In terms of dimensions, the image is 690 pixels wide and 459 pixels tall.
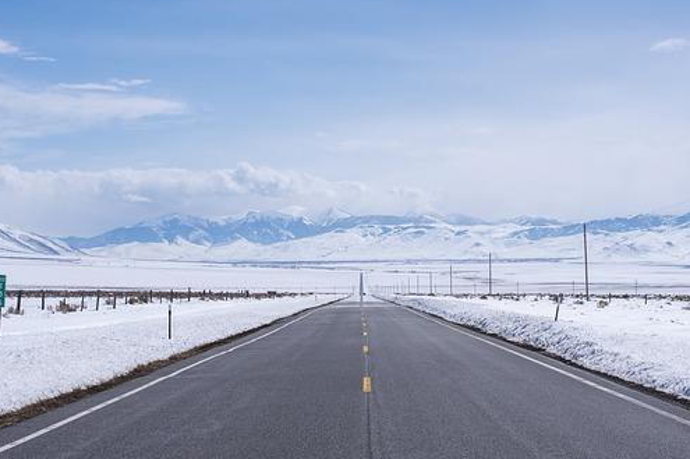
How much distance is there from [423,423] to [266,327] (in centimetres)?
2539

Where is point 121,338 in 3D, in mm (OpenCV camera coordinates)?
(-5921, 2894, 21408)

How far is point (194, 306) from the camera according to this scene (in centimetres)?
5431

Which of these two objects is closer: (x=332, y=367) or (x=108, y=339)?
(x=332, y=367)

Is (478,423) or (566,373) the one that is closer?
(478,423)

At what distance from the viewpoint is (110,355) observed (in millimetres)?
18193

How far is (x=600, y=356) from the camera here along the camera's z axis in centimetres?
1759

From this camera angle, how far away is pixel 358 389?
43.1ft

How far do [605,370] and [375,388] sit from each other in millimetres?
5512

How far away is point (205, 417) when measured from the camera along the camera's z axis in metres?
10.6

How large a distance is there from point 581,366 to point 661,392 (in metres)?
4.40

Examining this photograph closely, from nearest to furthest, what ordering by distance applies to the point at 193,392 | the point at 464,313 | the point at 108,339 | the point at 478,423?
the point at 478,423 → the point at 193,392 → the point at 108,339 → the point at 464,313

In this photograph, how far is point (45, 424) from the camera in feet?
33.8

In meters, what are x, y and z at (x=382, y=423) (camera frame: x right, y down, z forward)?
(0.47, 2.41, 9.93)

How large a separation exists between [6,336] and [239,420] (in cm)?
1413

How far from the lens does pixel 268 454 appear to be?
820 centimetres

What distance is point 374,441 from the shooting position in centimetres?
878

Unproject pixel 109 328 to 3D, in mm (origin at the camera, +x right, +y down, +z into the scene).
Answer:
(-7264, 3061, 24883)

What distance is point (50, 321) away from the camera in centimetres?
3378

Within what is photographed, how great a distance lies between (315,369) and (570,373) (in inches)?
203

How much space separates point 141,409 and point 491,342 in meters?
14.8

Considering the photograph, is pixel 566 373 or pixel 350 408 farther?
pixel 566 373

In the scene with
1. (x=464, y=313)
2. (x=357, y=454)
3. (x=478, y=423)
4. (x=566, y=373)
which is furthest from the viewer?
(x=464, y=313)
